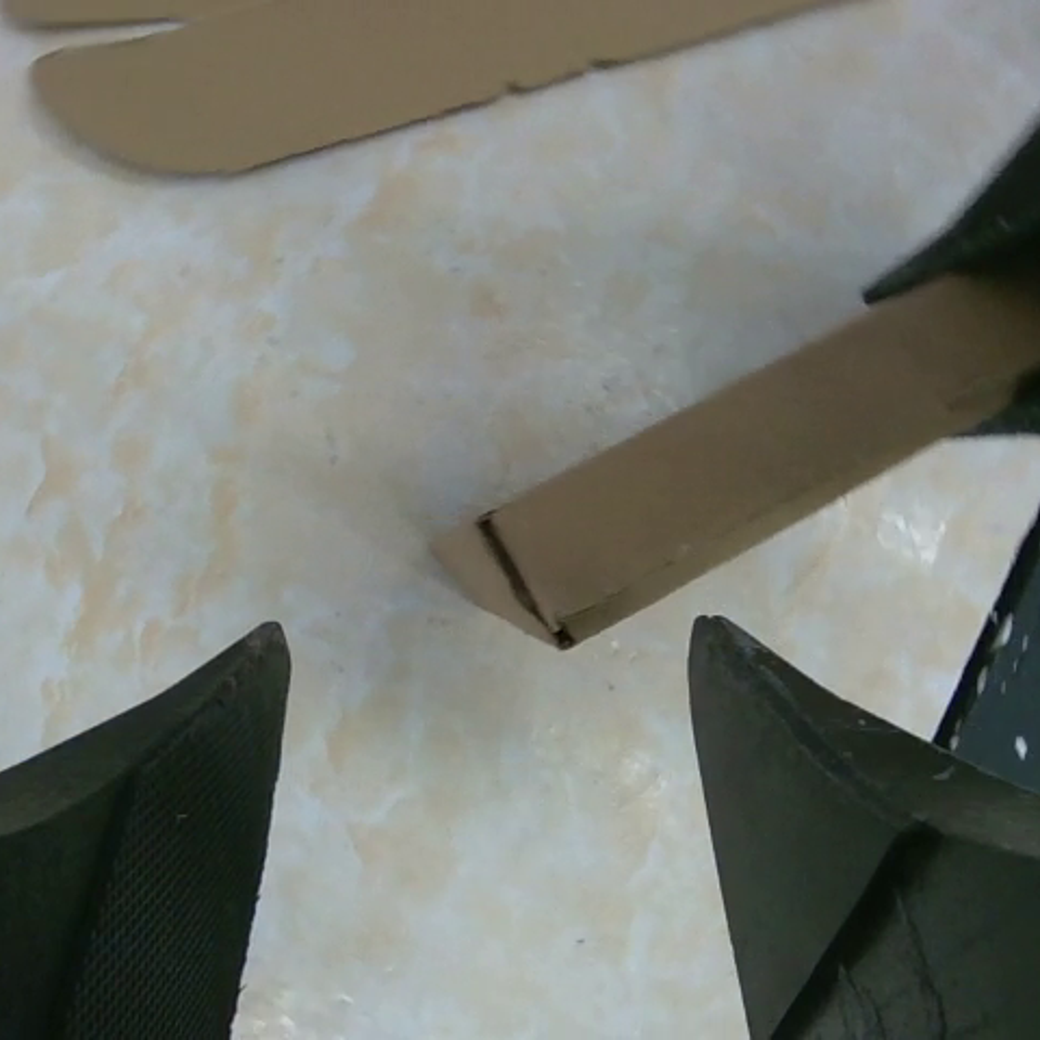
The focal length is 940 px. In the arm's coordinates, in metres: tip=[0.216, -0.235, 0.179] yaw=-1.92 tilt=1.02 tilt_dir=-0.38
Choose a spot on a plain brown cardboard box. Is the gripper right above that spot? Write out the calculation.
Plain brown cardboard box: at (622, 529)
Where the gripper would land: (473, 652)
Error right in the image ≈ 0.026 m
Error up in the image ≈ 0.021 m
Image right, in the arm's axes = (cos(yaw), sin(yaw)) = (cos(-1.92), sin(-1.92)) = (-0.342, -0.940)
Image up, in the arm's axes = (-sin(yaw), cos(yaw)) = (0.940, -0.342)
Move = error right · image right + error up · image up = 0.026 · (-0.342, -0.940) + 0.021 · (0.940, -0.342) = (0.011, -0.032) m
Goal = tip + move = (0.216, -0.235) + (0.011, -0.032) = (0.227, -0.267) m
Length of the move = √(0.011² + (-0.032)²) = 0.034 m
Lined up (within 0.02 m)? 0.034 ≥ 0.02, so no
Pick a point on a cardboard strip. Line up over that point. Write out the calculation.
Cardboard strip: at (291, 76)
Where the gripper would land: (473, 652)
Error right in the image ≈ -0.065 m
Error up in the image ≈ 0.198 m
Image right, in the arm's axes = (cos(yaw), sin(yaw)) = (cos(-1.92), sin(-1.92)) = (-0.342, -0.940)
Image up, in the arm's axes = (-sin(yaw), cos(yaw)) = (0.940, -0.342)
Move = error right · image right + error up · image up = -0.065 · (-0.342, -0.940) + 0.198 · (0.940, -0.342) = (0.208, -0.007) m
Goal = tip + move = (0.216, -0.235) + (0.208, -0.007) = (0.424, -0.242) m
Length of the move = √(0.208² + (-0.007)²) = 0.208 m
Lined up to begin with (within 0.02 m)? 0.208 ≥ 0.02, so no
